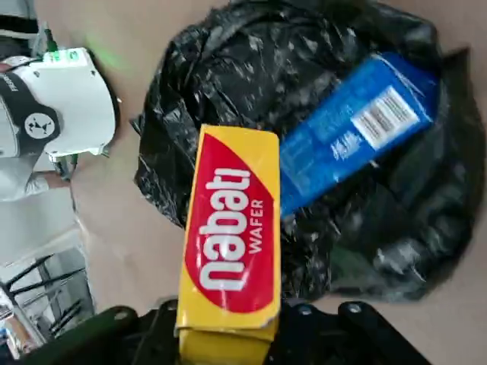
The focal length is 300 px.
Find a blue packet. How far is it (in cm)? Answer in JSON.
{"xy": [384, 103], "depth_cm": 18.8}
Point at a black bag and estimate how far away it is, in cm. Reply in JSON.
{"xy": [384, 235], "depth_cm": 19.8}
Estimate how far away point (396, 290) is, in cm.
26.4
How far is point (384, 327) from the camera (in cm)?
9.0
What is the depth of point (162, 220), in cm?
53.0
